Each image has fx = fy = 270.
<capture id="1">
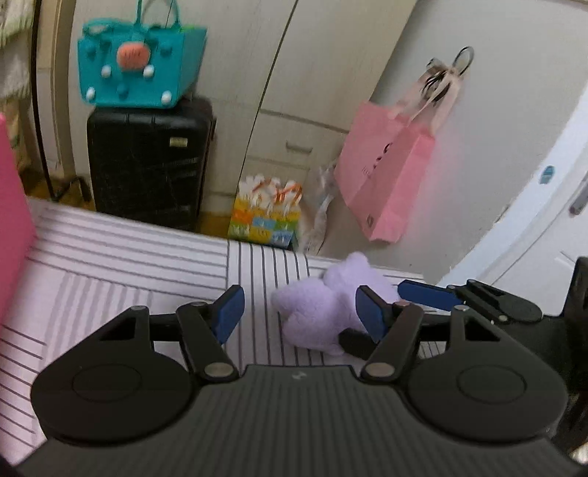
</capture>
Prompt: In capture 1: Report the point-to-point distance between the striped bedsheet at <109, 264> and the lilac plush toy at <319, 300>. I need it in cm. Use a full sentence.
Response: The vector from the striped bedsheet at <109, 264> to the lilac plush toy at <319, 300> has a length of 15.6 cm.

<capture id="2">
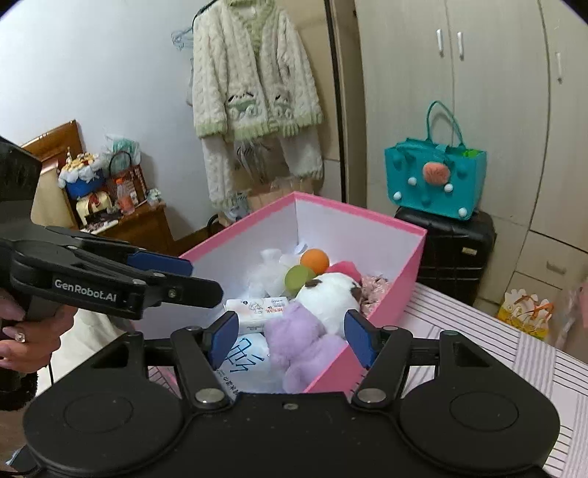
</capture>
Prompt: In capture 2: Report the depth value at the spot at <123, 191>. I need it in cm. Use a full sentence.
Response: From where the picture was taken, the spot at <123, 191> is about 109.1 cm away.

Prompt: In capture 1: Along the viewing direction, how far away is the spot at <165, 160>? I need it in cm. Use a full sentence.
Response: As far as I can tell, the spot at <165, 160> is 64.7 cm from the camera.

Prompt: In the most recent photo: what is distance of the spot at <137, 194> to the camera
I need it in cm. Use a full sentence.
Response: The estimated depth of the spot at <137, 194> from the camera is 117.2 cm.

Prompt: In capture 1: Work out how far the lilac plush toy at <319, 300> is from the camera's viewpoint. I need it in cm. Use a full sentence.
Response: In camera coordinates, the lilac plush toy at <319, 300> has a depth of 17.9 cm.

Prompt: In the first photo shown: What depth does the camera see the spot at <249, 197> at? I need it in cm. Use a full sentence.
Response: The estimated depth of the spot at <249, 197> from the camera is 95.8 cm.

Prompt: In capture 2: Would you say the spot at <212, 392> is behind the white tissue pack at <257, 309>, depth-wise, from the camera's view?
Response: No.

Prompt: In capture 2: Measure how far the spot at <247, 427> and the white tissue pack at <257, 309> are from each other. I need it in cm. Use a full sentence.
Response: Measured in 3D, the distance from the spot at <247, 427> to the white tissue pack at <257, 309> is 27.0 cm.

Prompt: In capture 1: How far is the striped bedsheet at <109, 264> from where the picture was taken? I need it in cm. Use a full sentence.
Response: The image puts the striped bedsheet at <109, 264> at a depth of 16.8 cm.

